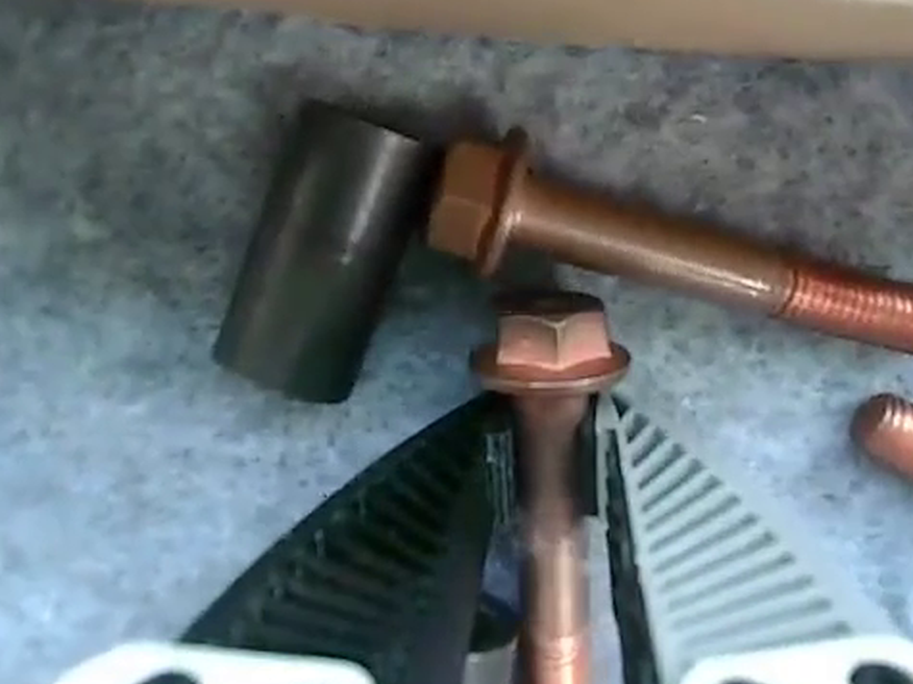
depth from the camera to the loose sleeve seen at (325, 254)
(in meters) 0.100 meters.
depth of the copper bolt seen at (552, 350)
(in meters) 0.100 meters.
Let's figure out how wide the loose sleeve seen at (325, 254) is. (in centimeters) 1.6 centimeters.
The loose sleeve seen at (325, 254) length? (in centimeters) 3.3 centimeters.
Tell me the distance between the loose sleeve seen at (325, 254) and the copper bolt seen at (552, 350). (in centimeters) 2.8 centimeters.
